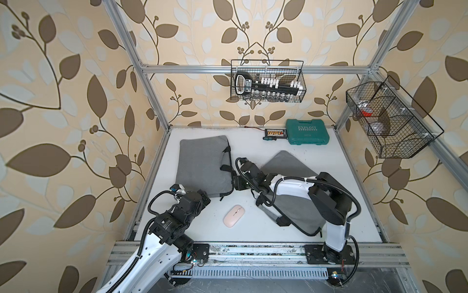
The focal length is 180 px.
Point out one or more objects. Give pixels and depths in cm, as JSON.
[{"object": "aluminium base rail", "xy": [222, 255], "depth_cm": 76.1}, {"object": "green plastic tool case", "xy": [314, 132], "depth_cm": 114.3}, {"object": "red item in basket", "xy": [366, 111], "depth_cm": 82.4}, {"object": "aluminium frame", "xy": [461, 174], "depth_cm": 53.5}, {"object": "black socket holder rail", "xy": [244, 85], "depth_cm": 86.8}, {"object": "black screwdriver bit set", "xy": [270, 134], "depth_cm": 117.3}]
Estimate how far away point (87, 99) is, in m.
0.642
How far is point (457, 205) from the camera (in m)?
0.578
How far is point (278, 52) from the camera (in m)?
0.882
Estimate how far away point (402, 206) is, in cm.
78.3
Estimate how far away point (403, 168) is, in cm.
77.6
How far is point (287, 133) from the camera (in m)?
1.167
